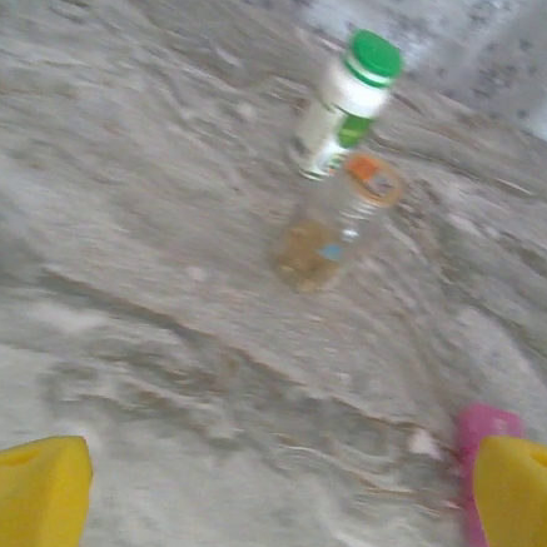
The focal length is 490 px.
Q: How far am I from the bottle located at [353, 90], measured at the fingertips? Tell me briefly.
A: My estimate: 291 millimetres.
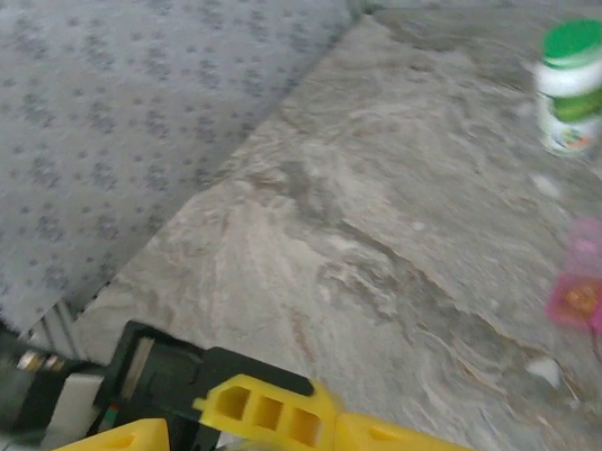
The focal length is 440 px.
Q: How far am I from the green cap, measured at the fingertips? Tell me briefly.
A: My estimate: 408 millimetres.
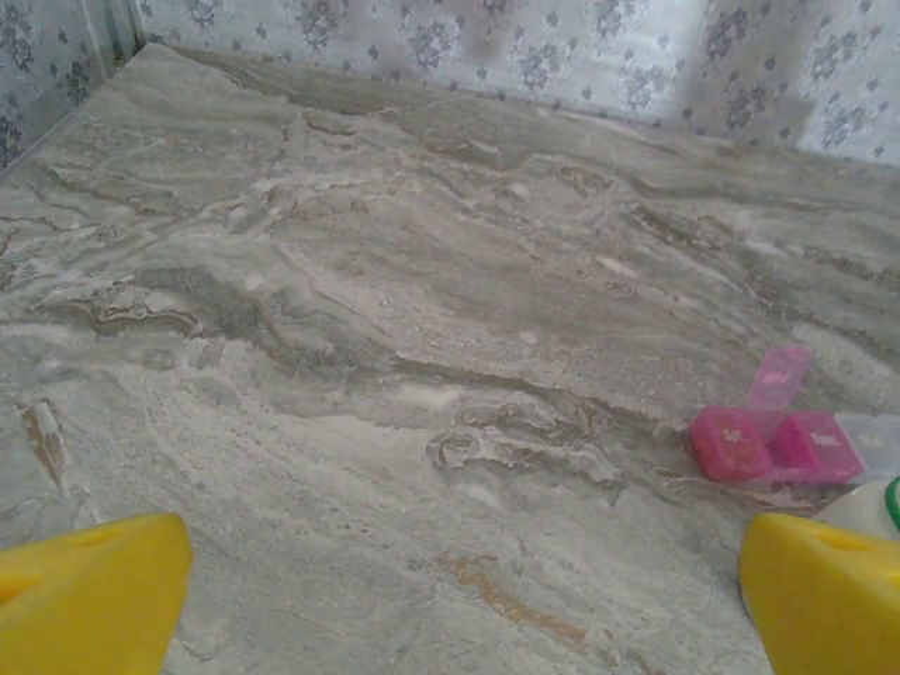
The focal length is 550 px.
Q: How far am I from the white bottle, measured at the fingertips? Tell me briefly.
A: My estimate: 190 millimetres.
